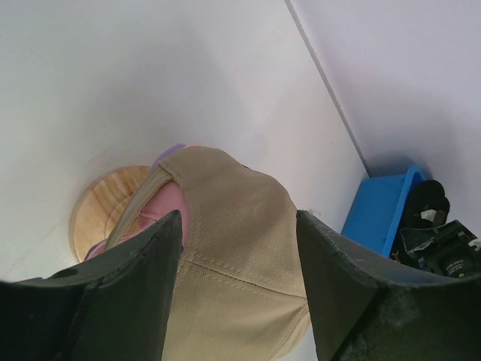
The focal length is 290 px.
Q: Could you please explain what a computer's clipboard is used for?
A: It temporarily stores copied or cut content so that it can be pasted elsewhere.
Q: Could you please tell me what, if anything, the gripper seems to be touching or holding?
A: Possibly the brown cloth
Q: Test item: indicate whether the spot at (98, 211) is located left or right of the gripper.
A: left
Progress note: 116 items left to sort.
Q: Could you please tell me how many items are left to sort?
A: 116 items
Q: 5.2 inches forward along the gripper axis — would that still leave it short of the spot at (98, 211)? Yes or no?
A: No.
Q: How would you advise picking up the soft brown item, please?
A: Pinch a raised fold and lift gently
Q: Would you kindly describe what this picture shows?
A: A dark two-fingered gripper is over a brown cloth that partly covers pink and wood-coloured items on a pale surface, with a blue container holding dark items at the right.
